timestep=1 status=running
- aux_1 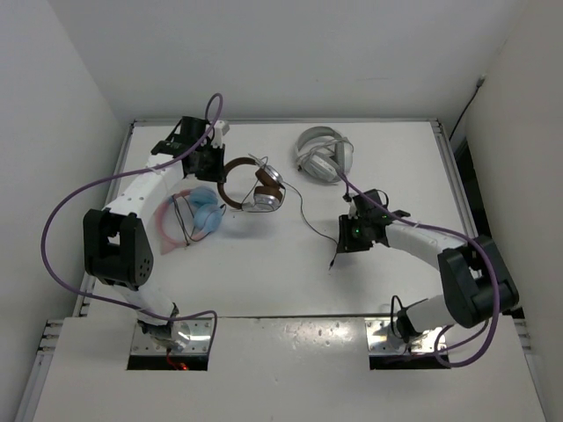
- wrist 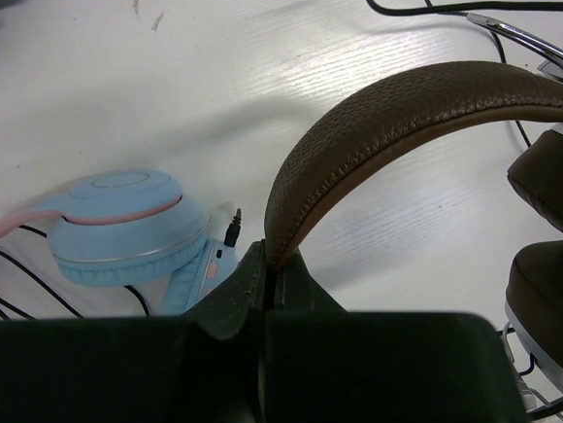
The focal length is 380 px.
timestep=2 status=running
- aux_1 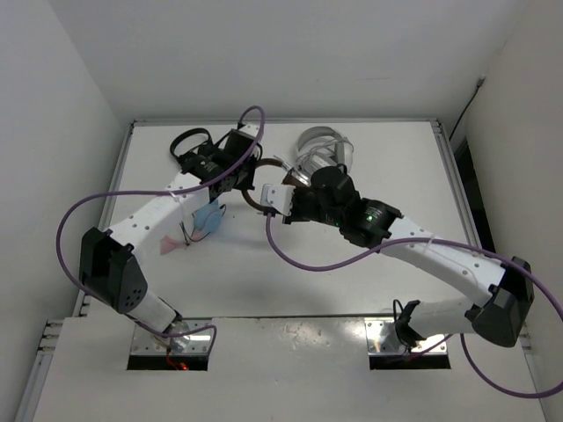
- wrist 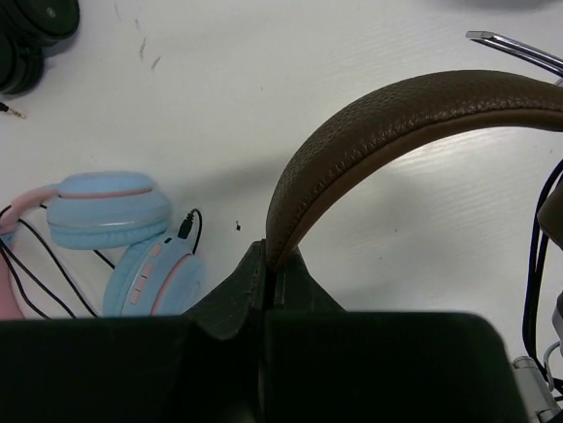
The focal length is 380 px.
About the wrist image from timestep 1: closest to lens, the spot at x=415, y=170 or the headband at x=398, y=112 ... The headband at x=398, y=112
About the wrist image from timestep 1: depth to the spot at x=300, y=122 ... 28.2 centimeters
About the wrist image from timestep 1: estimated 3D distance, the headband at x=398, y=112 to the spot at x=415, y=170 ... 22.4 centimeters
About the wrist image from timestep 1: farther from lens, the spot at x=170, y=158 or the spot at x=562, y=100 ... The spot at x=170, y=158
